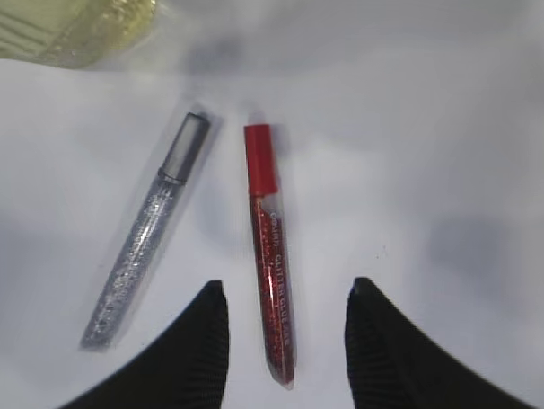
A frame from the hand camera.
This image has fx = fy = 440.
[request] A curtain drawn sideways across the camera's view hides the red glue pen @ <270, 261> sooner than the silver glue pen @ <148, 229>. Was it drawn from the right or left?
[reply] right
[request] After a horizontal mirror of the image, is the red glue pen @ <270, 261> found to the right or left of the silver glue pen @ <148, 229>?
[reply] left
